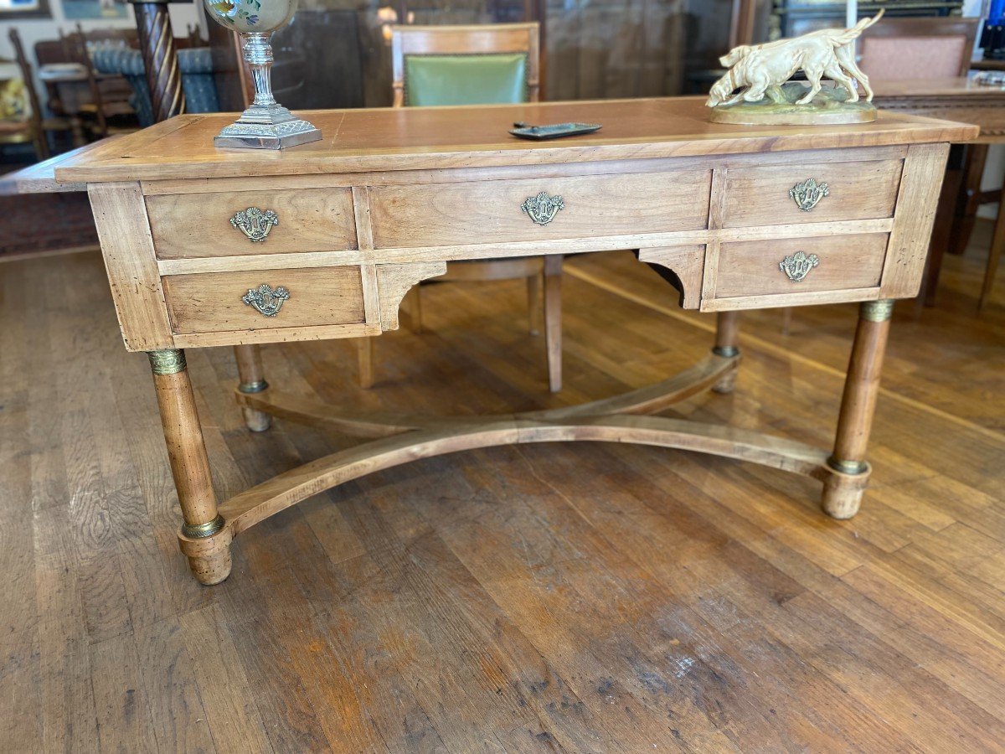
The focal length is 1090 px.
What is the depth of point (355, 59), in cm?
362.3
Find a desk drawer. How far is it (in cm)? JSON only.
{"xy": [538, 214], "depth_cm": 180.7}
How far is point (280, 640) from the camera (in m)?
1.896
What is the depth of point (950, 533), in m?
2.129
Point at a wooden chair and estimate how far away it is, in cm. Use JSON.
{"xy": [476, 84], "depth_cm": 269.8}
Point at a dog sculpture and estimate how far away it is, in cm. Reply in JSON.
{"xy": [788, 60], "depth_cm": 189.3}
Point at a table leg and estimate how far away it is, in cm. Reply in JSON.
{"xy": [190, 468], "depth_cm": 193.5}
